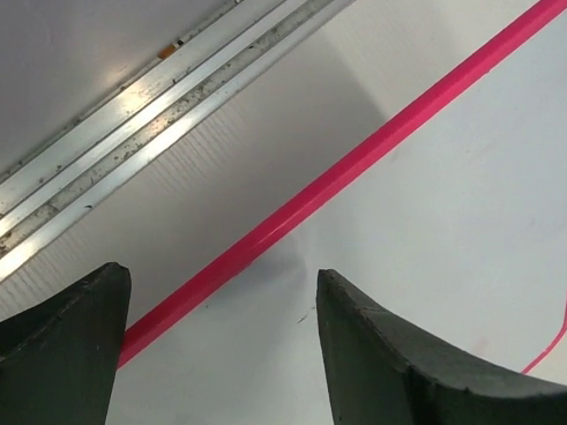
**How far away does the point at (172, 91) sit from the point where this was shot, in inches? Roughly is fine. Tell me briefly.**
12 inches from the camera.

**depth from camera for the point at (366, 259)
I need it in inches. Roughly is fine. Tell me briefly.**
Somewhere near 7 inches.

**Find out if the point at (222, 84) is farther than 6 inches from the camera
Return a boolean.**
true

